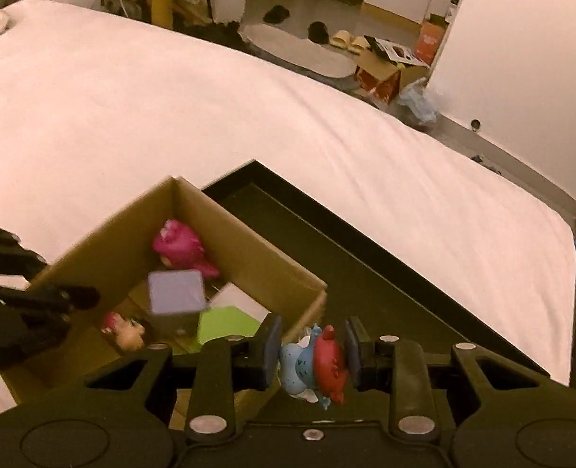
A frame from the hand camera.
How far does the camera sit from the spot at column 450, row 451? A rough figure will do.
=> 5 cm, roughly.
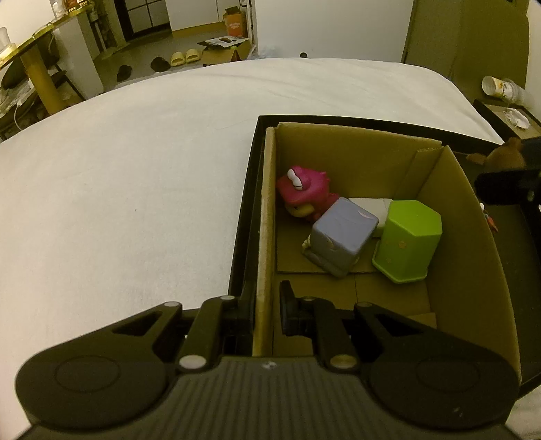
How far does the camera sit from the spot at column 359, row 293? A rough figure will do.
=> 20 cm, roughly.
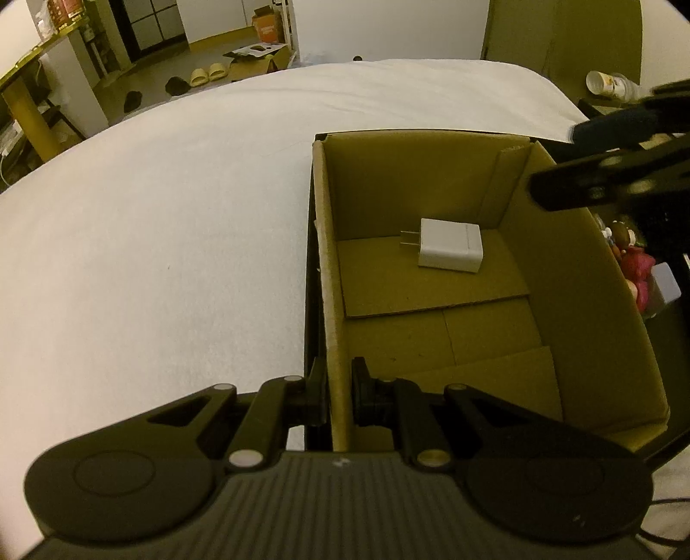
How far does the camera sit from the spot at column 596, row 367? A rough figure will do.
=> 14 cm, roughly.
